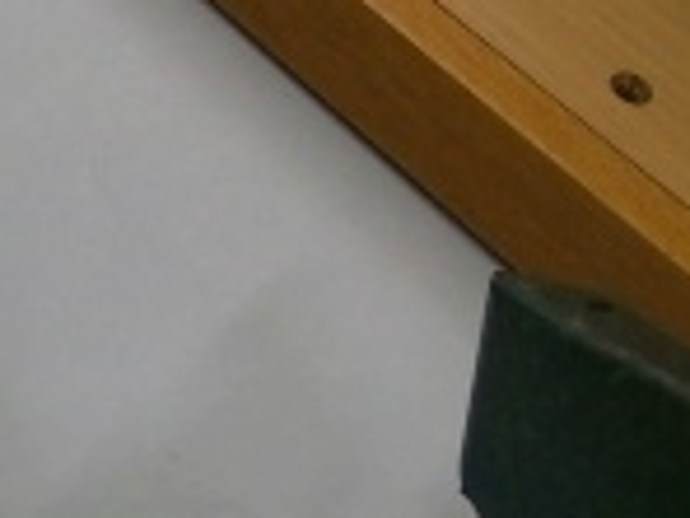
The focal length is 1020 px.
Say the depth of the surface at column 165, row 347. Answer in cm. 13.2 centimetres
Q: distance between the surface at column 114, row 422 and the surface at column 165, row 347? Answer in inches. 0.5 inches
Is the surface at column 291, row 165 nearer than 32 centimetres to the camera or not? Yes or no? yes
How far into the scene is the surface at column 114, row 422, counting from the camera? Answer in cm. 12.3 centimetres
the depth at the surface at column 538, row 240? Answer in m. 0.149 metres
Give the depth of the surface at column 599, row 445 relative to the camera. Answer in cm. 9.1 centimetres
